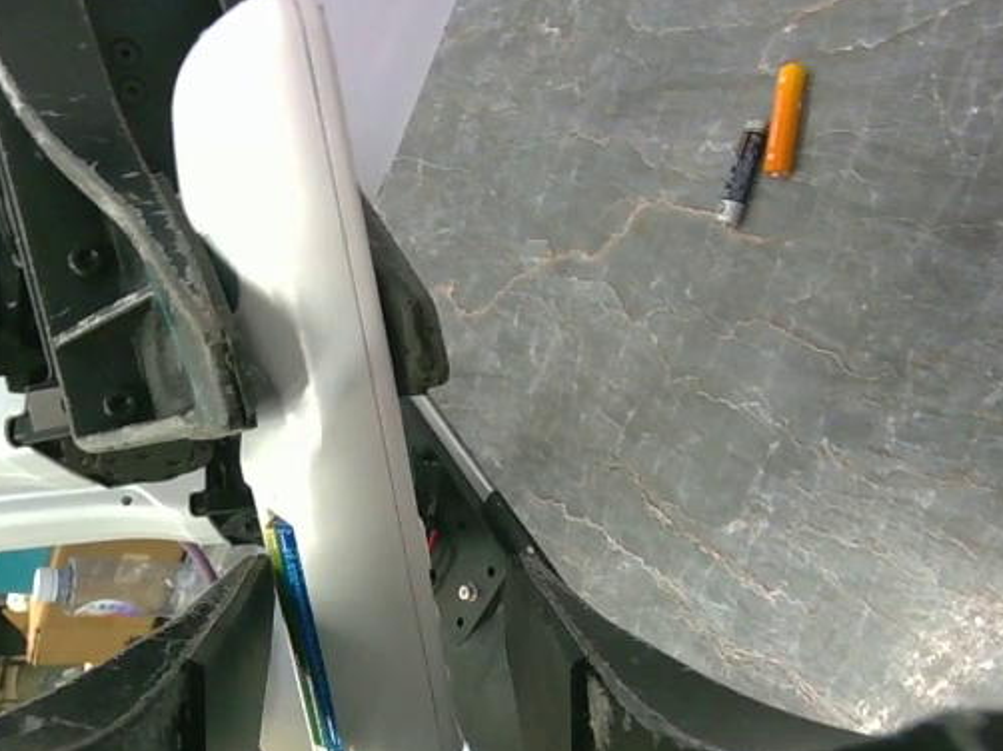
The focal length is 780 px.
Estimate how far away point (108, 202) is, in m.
0.123
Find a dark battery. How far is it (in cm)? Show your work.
Pixel: (750, 152)
Opposite edges: (726, 225), (760, 121)
Apparent span = √((760 − 726)² + (225 − 121)²) = 109 px
Real span ≈ 4.3 cm
Depth = focal length × real span ÷ apparent span = 780 × 4.3 ÷ 109 = 30.8 cm
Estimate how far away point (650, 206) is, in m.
0.376
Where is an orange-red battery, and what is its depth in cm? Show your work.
Pixel: (790, 84)
Opposite edges: (777, 175), (794, 63)
Apparent span = √((794 − 777)² + (175 − 63)²) = 113 px
Real span ≈ 4.5 cm
Depth = focal length × real span ÷ apparent span = 780 × 4.5 ÷ 113 = 31.1 cm
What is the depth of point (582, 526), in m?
0.393
